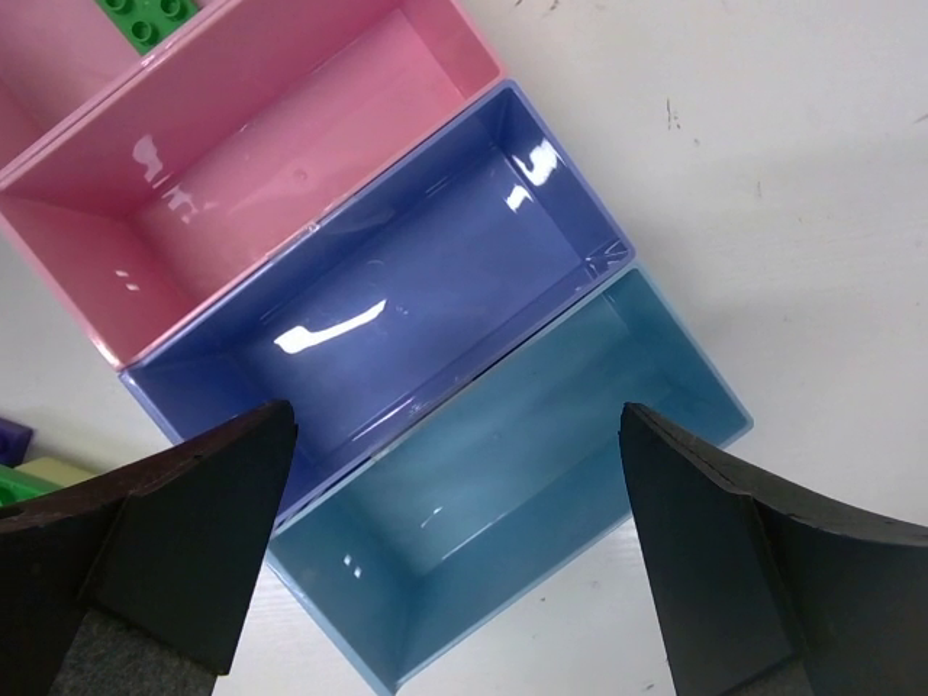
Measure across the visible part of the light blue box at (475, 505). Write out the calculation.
Real size ≈ 16.5 cm
Opposite edges: (319, 622), (693, 344)
Size in the image = √((693 - 319)² + (622 - 344)²) = 466 px
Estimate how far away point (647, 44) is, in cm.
25.9
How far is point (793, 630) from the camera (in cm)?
6.7
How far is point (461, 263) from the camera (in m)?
0.26
